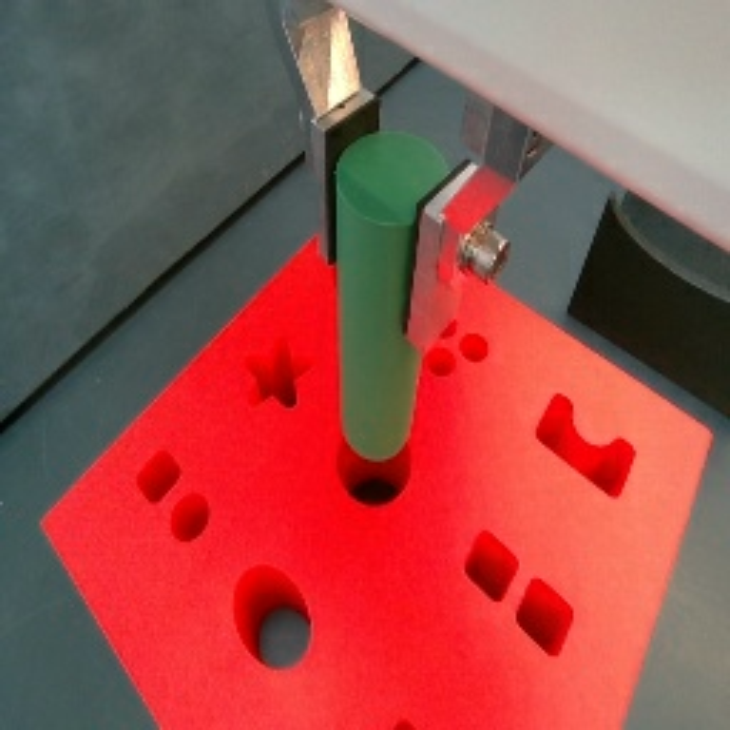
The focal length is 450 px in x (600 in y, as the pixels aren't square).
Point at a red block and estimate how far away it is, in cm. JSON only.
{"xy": [511, 566], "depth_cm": 19.3}
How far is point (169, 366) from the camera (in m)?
0.31
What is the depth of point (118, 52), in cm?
32.4
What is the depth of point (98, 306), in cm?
31.6
